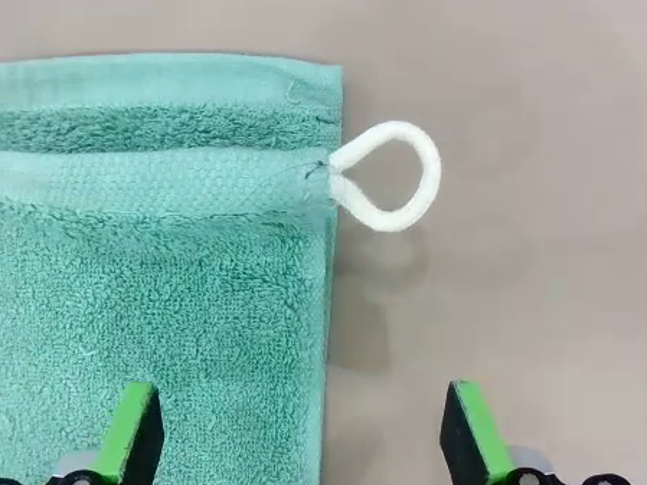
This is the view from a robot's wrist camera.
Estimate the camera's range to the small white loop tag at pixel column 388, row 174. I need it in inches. Around 6.5 in.
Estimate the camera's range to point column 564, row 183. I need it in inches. Around 6.7 in.
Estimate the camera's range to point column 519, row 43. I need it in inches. Around 6.4 in.
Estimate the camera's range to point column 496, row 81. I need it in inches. Around 6.4 in.
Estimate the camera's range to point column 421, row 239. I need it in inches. Around 6.6 in.
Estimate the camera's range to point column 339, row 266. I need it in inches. Around 6.6 in.
